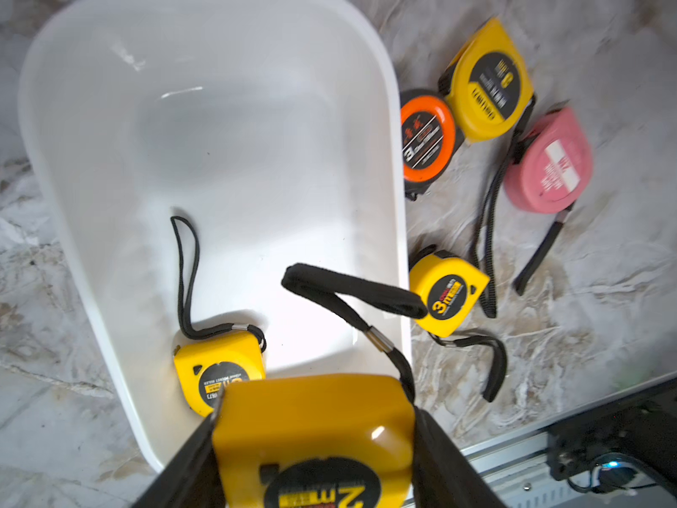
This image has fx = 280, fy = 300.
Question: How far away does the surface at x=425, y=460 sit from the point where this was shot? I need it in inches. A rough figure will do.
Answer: 3

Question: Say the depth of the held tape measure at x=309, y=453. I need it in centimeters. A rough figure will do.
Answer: 8

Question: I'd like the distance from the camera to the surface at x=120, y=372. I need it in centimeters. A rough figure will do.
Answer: 14

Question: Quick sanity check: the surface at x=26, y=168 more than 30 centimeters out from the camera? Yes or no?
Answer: no

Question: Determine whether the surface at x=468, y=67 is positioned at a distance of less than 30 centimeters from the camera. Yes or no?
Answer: yes

